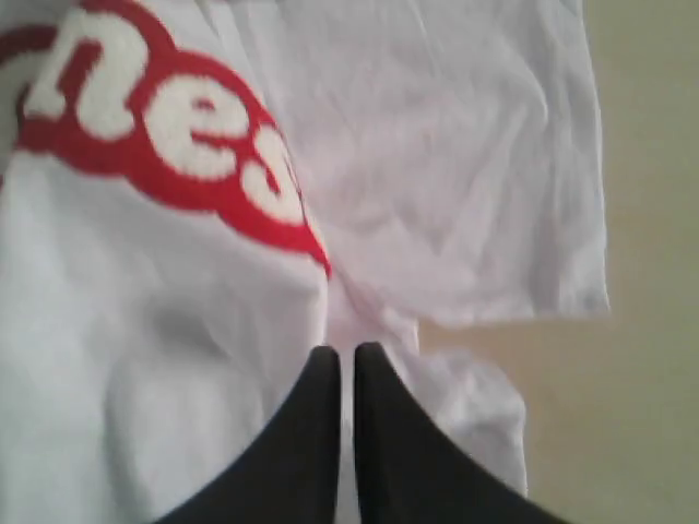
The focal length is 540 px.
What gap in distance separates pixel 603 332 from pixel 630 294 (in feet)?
0.072

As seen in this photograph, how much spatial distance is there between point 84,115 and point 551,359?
22.9 centimetres

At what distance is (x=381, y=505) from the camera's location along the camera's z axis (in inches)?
2.51

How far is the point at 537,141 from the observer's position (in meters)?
0.266

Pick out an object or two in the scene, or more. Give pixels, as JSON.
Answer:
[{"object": "red lettering", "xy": [165, 143]}]

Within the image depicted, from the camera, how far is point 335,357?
108mm

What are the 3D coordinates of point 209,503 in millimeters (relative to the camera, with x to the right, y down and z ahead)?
(-16, 30, 62)

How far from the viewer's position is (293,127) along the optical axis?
0.281 meters

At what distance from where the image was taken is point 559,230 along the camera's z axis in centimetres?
26.1

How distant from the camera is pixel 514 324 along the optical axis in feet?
0.855

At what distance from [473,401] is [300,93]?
0.177 metres

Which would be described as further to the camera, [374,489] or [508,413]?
[508,413]

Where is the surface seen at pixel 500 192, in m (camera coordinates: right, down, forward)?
(0.076, -0.023, 0.268)

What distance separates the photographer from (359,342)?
0.268 meters

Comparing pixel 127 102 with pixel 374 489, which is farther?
pixel 127 102

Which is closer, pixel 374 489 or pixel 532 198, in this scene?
pixel 374 489

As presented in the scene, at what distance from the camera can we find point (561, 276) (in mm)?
261

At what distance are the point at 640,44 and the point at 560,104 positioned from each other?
0.158 feet
